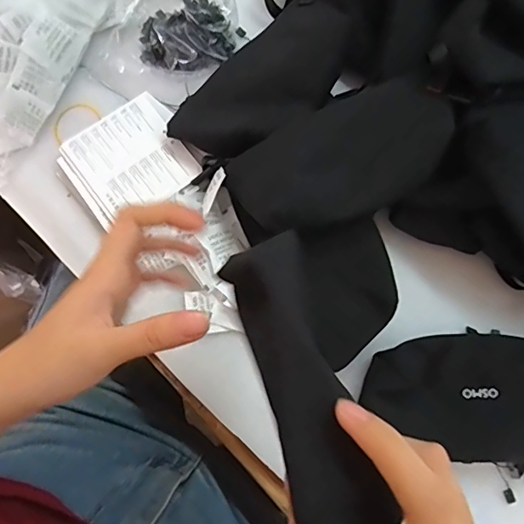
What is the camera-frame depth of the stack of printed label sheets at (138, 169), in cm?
43.9
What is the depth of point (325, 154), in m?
0.37
